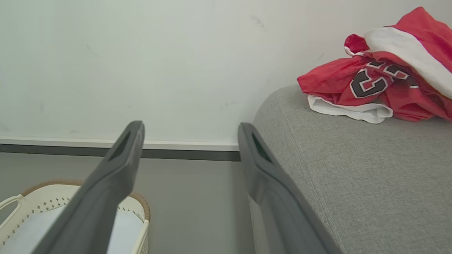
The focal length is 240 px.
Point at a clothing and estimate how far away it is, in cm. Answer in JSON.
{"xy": [409, 70], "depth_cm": 27.2}
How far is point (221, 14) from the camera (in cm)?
55.2
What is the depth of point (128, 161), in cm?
8.5
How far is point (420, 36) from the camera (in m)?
0.271
